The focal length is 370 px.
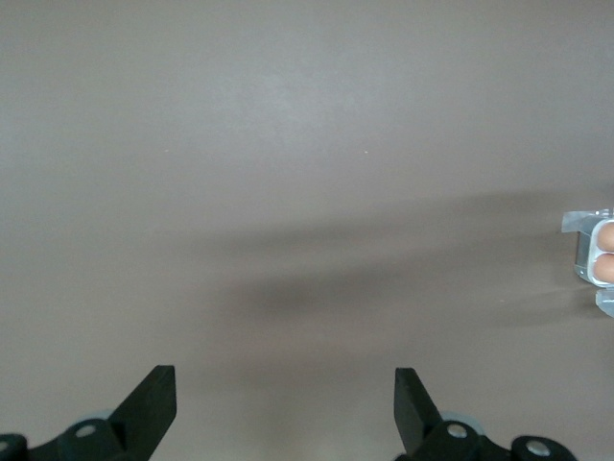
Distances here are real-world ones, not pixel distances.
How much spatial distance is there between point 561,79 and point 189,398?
0.71 m

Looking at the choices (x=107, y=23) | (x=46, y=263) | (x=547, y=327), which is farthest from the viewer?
(x=547, y=327)

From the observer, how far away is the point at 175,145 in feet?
1.65

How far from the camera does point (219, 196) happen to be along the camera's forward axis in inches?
20.40

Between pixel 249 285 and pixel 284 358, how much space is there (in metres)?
0.13

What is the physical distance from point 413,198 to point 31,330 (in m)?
0.60

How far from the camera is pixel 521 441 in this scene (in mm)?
99

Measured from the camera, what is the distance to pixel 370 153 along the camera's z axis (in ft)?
1.68

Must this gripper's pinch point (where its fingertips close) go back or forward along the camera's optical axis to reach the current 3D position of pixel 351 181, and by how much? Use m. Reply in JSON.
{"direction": "forward", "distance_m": 0.354}

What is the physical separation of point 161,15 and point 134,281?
361mm

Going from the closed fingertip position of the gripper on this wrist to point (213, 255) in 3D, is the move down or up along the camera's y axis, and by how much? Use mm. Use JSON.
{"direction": "up", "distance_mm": 32}

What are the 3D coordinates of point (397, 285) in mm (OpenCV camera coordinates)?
(130, 76, 552)

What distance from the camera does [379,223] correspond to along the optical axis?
532 mm

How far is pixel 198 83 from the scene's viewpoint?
0.49 metres

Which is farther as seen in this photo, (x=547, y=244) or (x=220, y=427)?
(x=220, y=427)

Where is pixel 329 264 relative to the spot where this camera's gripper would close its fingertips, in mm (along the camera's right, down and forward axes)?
(39, -19, 378)

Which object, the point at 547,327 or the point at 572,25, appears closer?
the point at 572,25

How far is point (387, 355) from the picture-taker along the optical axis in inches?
22.60

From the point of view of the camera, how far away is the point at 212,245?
0.53 m

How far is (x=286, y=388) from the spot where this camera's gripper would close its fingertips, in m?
0.45

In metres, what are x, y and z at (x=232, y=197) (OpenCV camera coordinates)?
(-0.108, -0.052, 0.519)

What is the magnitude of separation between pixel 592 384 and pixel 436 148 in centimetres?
46.4

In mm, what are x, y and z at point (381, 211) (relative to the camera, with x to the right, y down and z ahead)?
(101, -32, 528)

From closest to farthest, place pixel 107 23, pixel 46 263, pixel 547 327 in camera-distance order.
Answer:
pixel 107 23, pixel 46 263, pixel 547 327

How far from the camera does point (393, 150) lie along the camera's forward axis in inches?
20.13

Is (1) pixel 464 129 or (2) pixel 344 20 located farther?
(1) pixel 464 129

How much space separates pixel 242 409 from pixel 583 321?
55.2 centimetres
